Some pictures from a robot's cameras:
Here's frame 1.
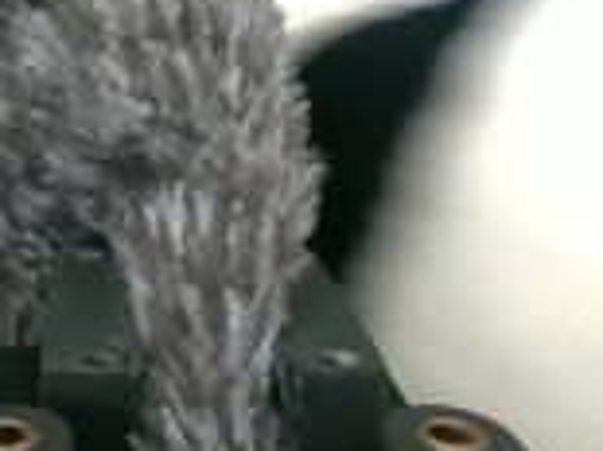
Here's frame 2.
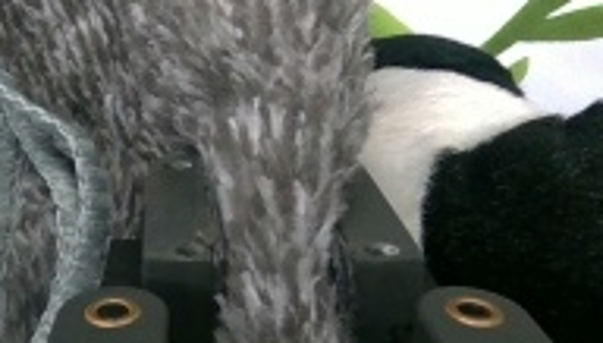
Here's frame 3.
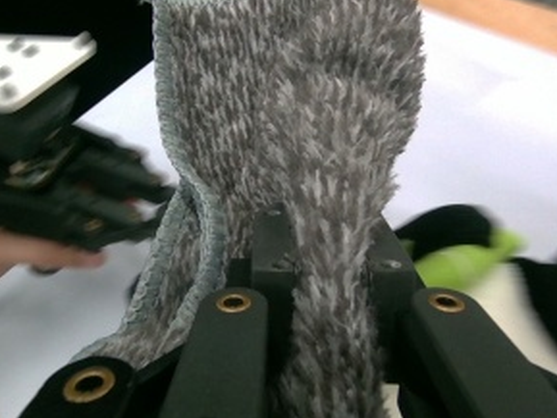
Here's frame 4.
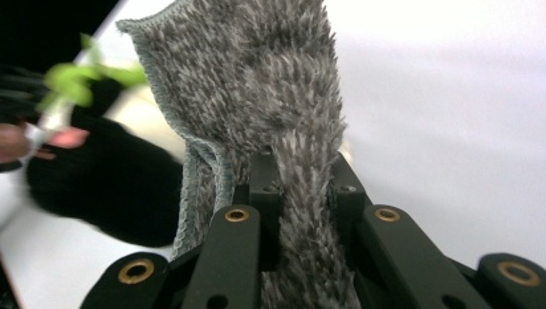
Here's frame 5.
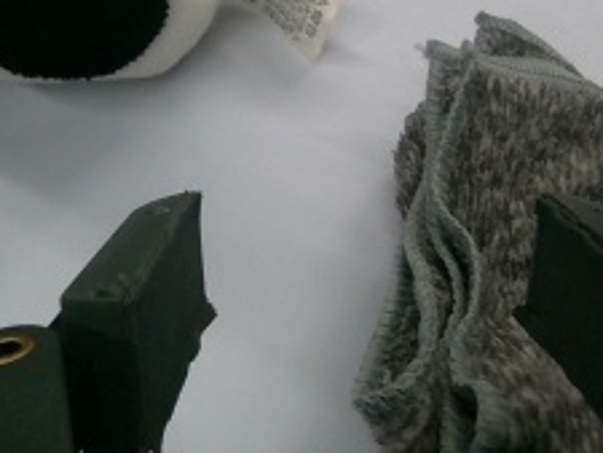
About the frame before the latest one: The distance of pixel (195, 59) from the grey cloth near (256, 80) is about 1.4in.
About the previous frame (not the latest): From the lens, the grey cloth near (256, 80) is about 4.2in away.
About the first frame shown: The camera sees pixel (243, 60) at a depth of 3.9in.
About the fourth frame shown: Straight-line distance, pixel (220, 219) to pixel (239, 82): 2.4in.
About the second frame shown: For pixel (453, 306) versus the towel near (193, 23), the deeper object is the towel near (193, 23).
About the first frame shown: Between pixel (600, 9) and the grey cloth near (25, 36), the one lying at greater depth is pixel (600, 9).
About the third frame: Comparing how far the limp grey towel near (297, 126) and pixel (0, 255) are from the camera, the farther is pixel (0, 255).
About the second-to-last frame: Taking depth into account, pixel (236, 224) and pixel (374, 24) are 9.6in apart.
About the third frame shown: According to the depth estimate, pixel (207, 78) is 5.2in from the camera.
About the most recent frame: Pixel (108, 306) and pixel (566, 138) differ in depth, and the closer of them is pixel (108, 306).
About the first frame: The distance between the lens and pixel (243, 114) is 3.8in.
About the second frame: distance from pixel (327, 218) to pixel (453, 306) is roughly 0.7in
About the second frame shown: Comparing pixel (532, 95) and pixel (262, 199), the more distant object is pixel (532, 95).
